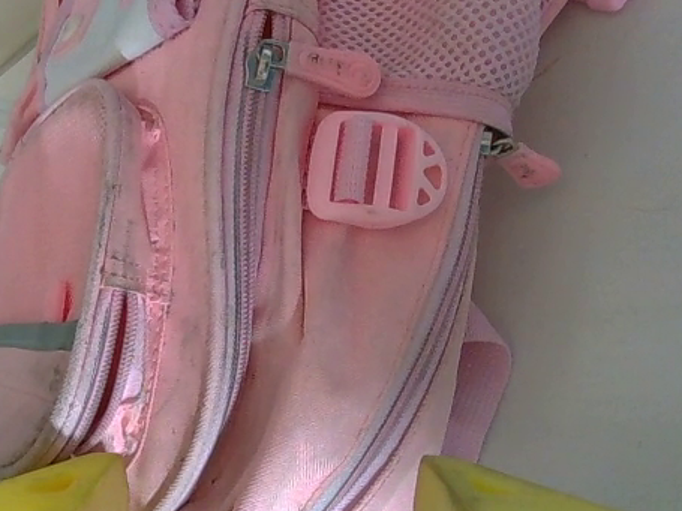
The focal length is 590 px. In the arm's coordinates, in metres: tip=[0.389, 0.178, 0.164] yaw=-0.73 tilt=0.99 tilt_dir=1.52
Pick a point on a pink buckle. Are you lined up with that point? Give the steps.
Pink buckle: at (378, 167)
Where the gripper would land if lowered vertically: (573, 450)
Offset right in the image ≈ -0.018 m
Offset up in the image ≈ 0.080 m
Image right, in the arm's axes = (cos(yaw), sin(yaw)) = (cos(-0.73), sin(-0.73)) = (0.745, -0.667)
Image up, in the arm's axes = (-sin(yaw), cos(yaw)) = (0.667, 0.745)
Move = offset right × image right + offset up × image up = -0.018 × (0.745, -0.667) + 0.080 × (0.667, 0.745) = (0.040, 0.072) m
Target = tip + move = (0.389, 0.178) + (0.040, 0.072) = (0.429, 0.250) m
Distance to move = √(0.040² + 0.072²) = 0.082 m
Lined up (within 0.02 m)? 0.082 ≥ 0.02, so no
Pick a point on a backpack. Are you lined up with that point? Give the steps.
Backpack: at (264, 108)
Where the gripper would land if lowered vertically: (573, 450)
Offset right in the image ≈ -0.042 m
Offset up in the image ≈ 0.099 m
Image right, in the arm's axes = (cos(yaw), sin(yaw)) = (cos(-0.73), sin(-0.73)) = (0.745, -0.667)
Image up, in the arm's axes = (-sin(yaw), cos(yaw)) = (0.667, 0.745)
Move = offset right × image right + offset up × image up = -0.042 × (0.745, -0.667) + 0.099 × (0.667, 0.745) = (0.035, 0.102) m
Target = tip + move = (0.389, 0.178) + (0.035, 0.102) = (0.424, 0.280) m
Distance to move = √(0.035² + 0.102²) = 0.108 m
Lined up (within 0.02 m)? 0.108 ≥ 0.02, so no
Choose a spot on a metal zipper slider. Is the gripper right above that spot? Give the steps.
Metal zipper slider: at (348, 74)
Where the gripper would land if lowered vertically: (573, 450)
Offset right in the image ≈ -0.022 m
Offset up in the image ≈ 0.109 m
Image right, in the arm's axes = (cos(yaw), sin(yaw)) = (cos(-0.73), sin(-0.73)) = (0.745, -0.667)
Image up, in the arm's axes = (-sin(yaw), cos(yaw)) = (0.667, 0.745)
Move = offset right × image right + offset up × image up = -0.022 × (0.745, -0.667) + 0.109 × (0.667, 0.745) = (0.056, 0.096) m
Target = tip + move = (0.389, 0.178) + (0.056, 0.096) = (0.445, 0.274) m
Distance to move = √(0.056² + 0.096²) = 0.111 m
Lined up (within 0.02 m)? 0.111 ≥ 0.02, so no
